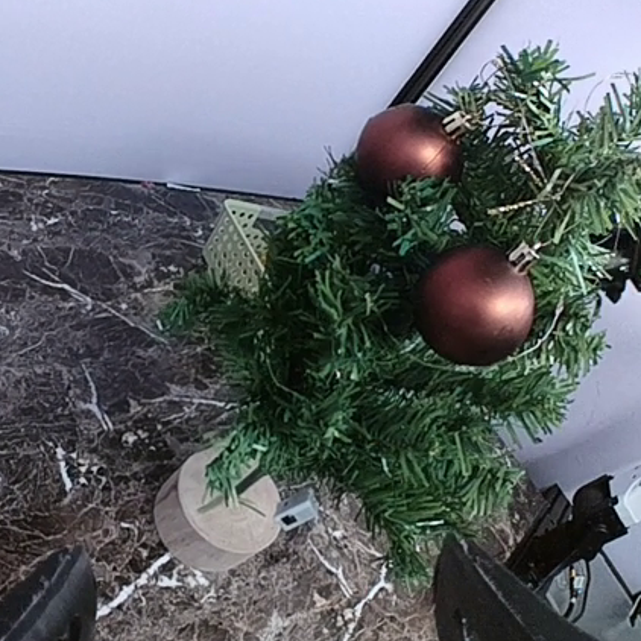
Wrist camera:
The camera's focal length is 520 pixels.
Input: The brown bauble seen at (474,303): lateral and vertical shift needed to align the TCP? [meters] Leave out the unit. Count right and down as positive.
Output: (0.075, -0.015)
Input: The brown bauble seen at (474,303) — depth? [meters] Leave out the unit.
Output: 0.174
